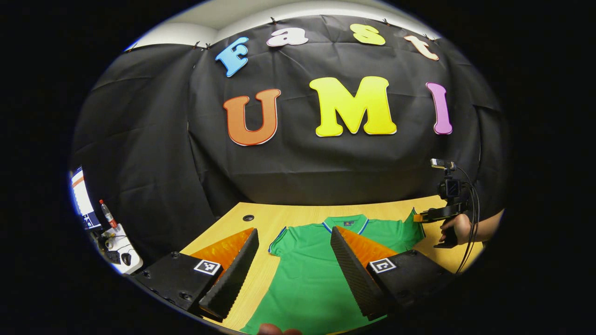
[request] Estimate depth: the surface at (291, 155).
[A] 0.643 m [B] 0.301 m
[reply] [A]
[request] Depth estimate for the surface at (314, 179), please.
[A] 0.141 m [B] 0.642 m [C] 1.369 m [D] 0.301 m
[reply] [B]
[request] Compute the depth of the shirt located at (307, 279) in camera coordinates.
[A] 0.272 m [B] 0.460 m [C] 0.161 m
[reply] [A]
[request] how far away is the surface at (291, 155) from the surface at (314, 179)
[A] 0.158 m [B] 0.092 m
[reply] [A]
[request] How far does the surface at (407, 101) sit from the shirt located at (307, 279)?
[A] 2.327 m [B] 3.945 m [C] 0.809 m [D] 1.372 m
[reply] [C]
[request] Depth-wise, the surface at (384, 98) or the surface at (287, 195): which comes first?
[A] the surface at (287, 195) [B] the surface at (384, 98)
[reply] [B]
[request] Need depth of the surface at (262, 80) from the camera.
[A] 1.168 m [B] 4.585 m [C] 0.590 m [D] 2.314 m
[reply] [C]
